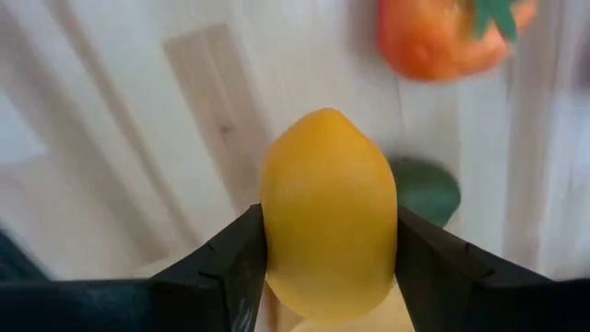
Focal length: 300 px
Prompt: 10 inches — is the point at (205, 169) closer than that to the camera?
Response: yes

Prompt: 4 inches — is the point at (234, 303) closer than that to the camera?
Response: yes

Prompt: 10 inches — is the point at (123, 163) closer than that to the camera?
Response: yes

Prompt: 5 inches — is the point at (394, 205) closer than that to the camera?
Response: yes

